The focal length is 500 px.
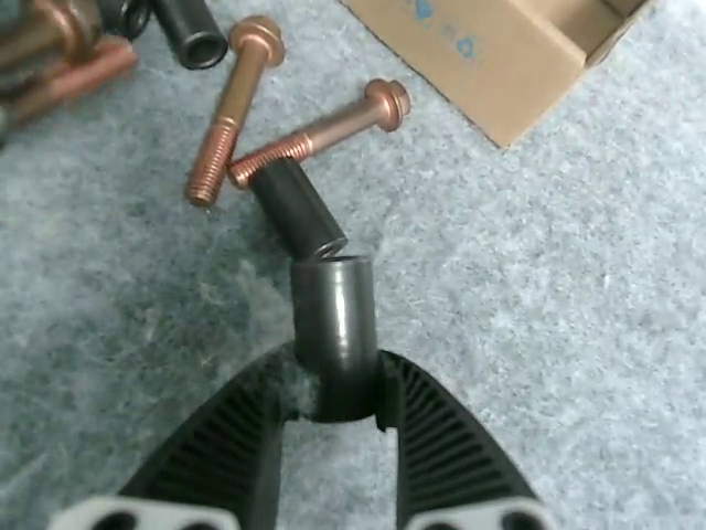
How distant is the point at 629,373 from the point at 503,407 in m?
0.060

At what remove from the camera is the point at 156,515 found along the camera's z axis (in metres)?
0.069

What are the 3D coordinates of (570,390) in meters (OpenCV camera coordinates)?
(0.074, 0.045, 0.181)

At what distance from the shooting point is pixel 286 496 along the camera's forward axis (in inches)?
5.40

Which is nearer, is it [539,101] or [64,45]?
[64,45]

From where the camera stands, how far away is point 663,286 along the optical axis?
21.7cm

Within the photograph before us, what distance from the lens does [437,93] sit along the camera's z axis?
214mm

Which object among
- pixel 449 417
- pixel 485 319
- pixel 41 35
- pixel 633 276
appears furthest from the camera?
pixel 633 276

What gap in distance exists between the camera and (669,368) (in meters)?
0.201

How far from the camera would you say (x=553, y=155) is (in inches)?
8.84

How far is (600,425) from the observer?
18.0 cm

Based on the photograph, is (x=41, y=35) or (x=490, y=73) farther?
(x=490, y=73)

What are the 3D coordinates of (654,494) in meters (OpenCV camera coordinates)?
(0.103, 0.081, 0.177)

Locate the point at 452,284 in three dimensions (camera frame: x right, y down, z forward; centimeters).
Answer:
(3.2, 0.7, 18.1)

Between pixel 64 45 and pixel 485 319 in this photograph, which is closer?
pixel 64 45

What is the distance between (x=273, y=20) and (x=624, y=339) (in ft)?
0.618

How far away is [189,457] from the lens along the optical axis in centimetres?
8.5

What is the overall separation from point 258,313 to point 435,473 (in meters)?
0.084

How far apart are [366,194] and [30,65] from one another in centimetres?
10.5

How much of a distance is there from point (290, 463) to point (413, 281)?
72 millimetres

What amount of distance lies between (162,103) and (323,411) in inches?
4.70

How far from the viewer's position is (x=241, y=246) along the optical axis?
159 millimetres

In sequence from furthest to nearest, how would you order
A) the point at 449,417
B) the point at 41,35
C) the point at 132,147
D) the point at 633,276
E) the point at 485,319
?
the point at 633,276, the point at 485,319, the point at 132,147, the point at 41,35, the point at 449,417
